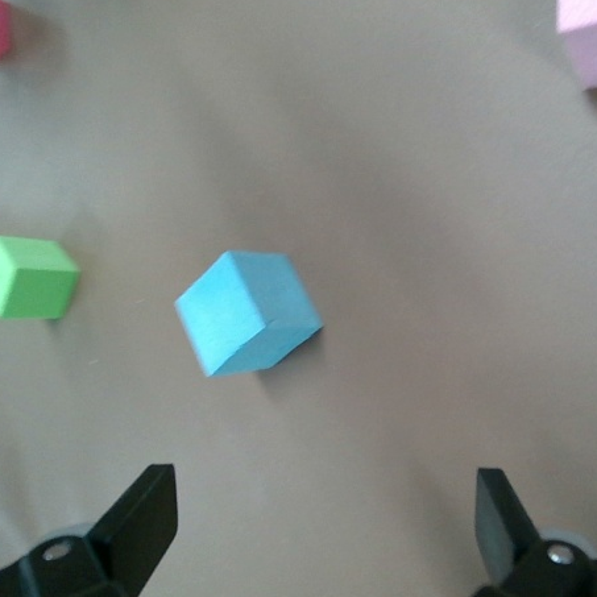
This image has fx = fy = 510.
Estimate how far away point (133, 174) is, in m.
0.484
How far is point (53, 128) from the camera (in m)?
0.569
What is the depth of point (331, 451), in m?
0.351
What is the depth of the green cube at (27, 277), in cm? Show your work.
Physical size ≈ 8.3 cm
Edge pixels: (25, 318), (30, 239)
Apparent size = √((30 - 25)² + (318 - 239)²) = 79 px
Depth = focal length × physical size / apparent size = 510 × 8.3 / 79 = 53.6 cm
